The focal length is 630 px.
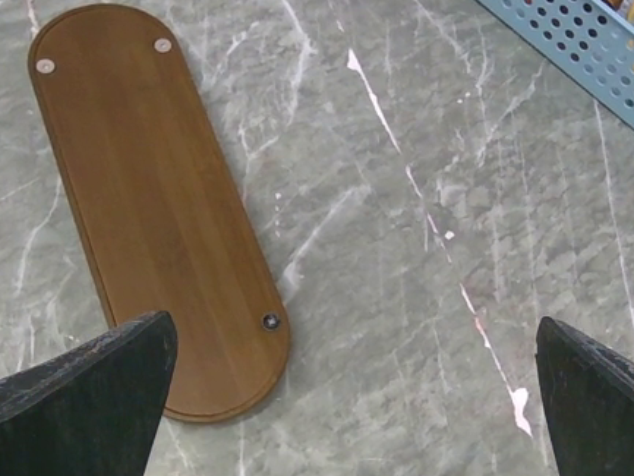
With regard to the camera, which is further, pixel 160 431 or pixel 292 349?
pixel 292 349

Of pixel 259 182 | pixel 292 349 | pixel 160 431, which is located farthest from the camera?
pixel 259 182

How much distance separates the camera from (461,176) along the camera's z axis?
0.484 m

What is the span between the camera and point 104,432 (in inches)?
4.55

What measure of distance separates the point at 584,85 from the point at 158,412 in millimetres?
499

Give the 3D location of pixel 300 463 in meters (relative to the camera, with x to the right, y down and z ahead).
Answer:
(-0.009, 0.139, 0.389)

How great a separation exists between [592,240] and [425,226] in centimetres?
13.5

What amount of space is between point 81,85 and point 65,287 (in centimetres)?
13.7

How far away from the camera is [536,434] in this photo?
1.347ft

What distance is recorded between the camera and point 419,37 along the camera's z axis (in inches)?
21.03

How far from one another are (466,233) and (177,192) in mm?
207

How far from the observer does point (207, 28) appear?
0.511 metres

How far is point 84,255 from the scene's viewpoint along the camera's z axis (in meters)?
0.402

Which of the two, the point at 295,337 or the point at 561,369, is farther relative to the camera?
the point at 295,337

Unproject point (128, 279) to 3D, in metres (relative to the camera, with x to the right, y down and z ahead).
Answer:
(-0.113, 0.025, 0.396)

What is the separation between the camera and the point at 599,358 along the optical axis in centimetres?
10.7

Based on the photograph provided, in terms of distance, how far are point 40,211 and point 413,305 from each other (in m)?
0.257

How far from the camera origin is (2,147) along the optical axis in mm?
451

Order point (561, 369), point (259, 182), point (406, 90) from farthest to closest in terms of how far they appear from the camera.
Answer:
point (406, 90) → point (259, 182) → point (561, 369)

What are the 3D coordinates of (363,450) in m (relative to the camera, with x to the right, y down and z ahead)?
(0.030, 0.135, 0.396)

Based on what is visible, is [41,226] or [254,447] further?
[41,226]

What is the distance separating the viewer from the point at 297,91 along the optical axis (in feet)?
1.631

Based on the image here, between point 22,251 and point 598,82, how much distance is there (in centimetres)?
45.7
